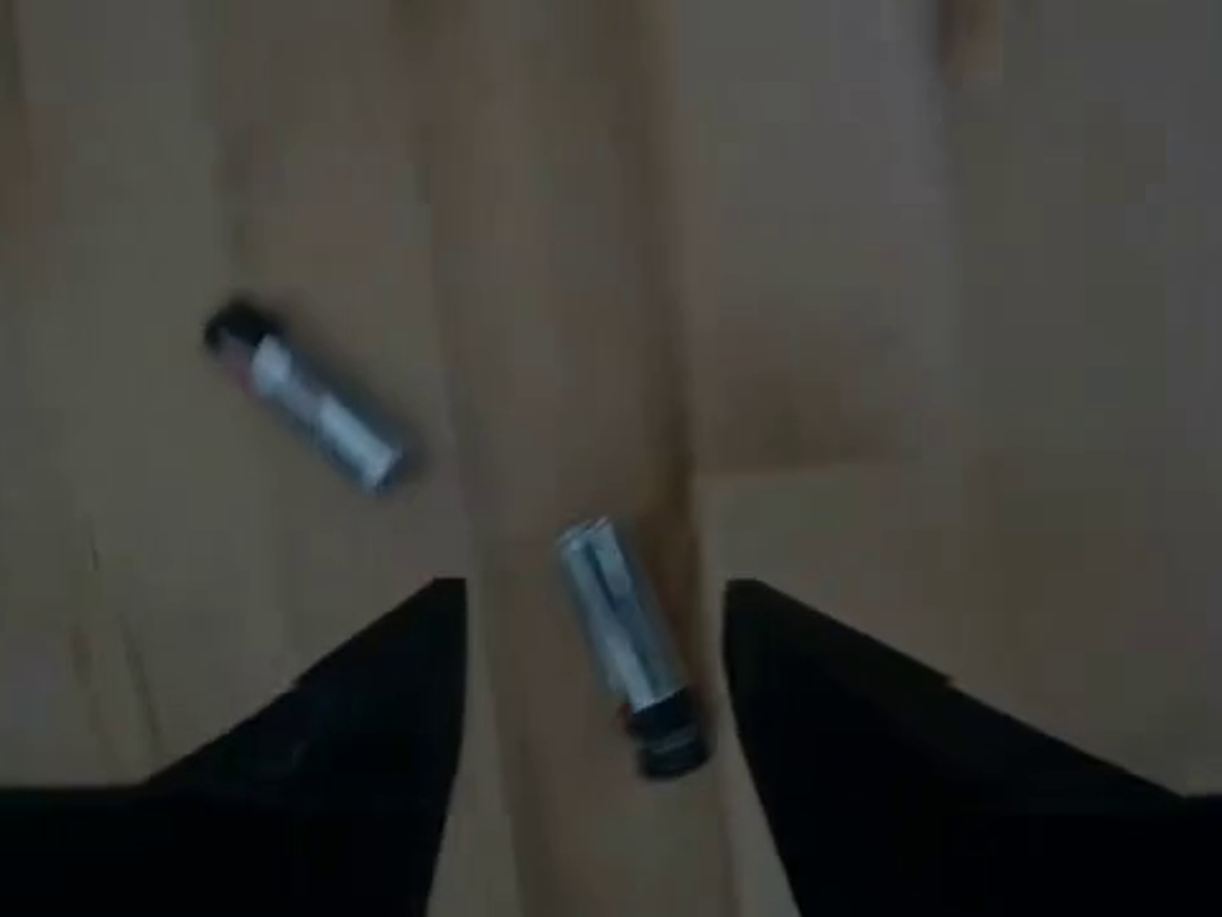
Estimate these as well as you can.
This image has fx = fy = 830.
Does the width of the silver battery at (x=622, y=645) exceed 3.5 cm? nope
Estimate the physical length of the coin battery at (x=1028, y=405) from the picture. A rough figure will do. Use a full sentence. I can't tell, because I don't see any coin battery.
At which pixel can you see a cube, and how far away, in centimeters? I can't spot any cube.
